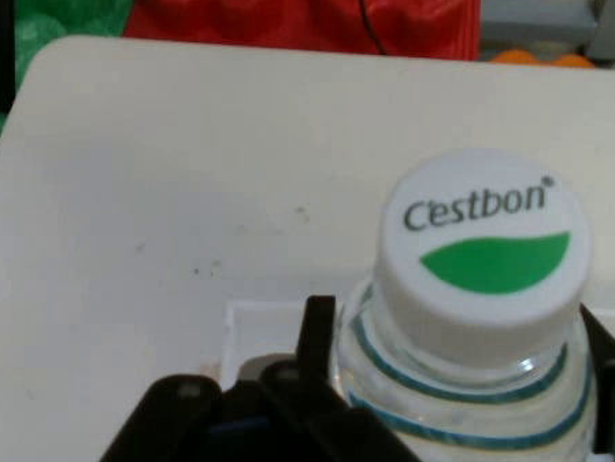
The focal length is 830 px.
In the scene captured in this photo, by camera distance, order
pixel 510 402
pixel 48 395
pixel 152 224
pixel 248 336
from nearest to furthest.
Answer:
1. pixel 510 402
2. pixel 248 336
3. pixel 48 395
4. pixel 152 224

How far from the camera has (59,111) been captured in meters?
0.53

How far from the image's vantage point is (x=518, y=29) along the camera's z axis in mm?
1226

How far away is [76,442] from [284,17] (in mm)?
413

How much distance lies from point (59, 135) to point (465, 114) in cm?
25.8

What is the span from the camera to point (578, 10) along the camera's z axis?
48.10 inches

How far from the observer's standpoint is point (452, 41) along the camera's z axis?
0.67m

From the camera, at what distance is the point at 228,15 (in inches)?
26.36

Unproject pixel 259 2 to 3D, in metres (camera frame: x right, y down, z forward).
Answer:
(-0.039, -0.187, 0.669)

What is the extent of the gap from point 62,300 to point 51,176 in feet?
0.29

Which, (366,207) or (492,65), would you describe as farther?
(492,65)

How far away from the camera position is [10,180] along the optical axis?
50.3 centimetres

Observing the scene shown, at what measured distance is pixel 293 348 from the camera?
393 millimetres

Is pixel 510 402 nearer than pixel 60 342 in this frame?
Yes

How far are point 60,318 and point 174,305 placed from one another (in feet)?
0.20

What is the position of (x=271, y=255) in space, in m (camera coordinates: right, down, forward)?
(-0.020, 0.014, 0.472)

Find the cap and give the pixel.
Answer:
(489, 252)

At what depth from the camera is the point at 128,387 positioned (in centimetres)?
43.1
